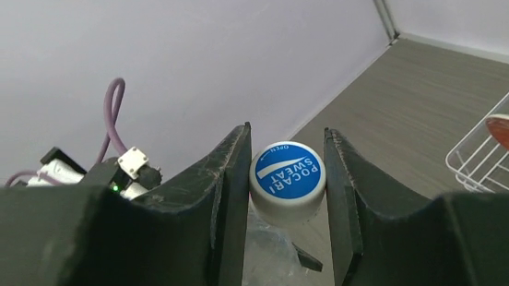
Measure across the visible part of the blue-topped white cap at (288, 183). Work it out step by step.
Actual size ≈ 3.1 cm
Edge pixels: (288, 141), (288, 223)
Size in pixels = 223 − 141 = 82 px
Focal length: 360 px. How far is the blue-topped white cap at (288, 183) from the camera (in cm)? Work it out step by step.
Depth = focal length × actual size / size in pixels = 360 × 3.1 / 82 = 13.6 cm
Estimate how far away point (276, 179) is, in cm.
13.3
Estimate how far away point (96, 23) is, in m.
0.714
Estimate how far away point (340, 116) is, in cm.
91.7
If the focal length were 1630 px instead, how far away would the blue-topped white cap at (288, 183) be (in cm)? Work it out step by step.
Depth = focal length × actual size / size in pixels = 1630 × 3.1 / 82 = 61.6 cm
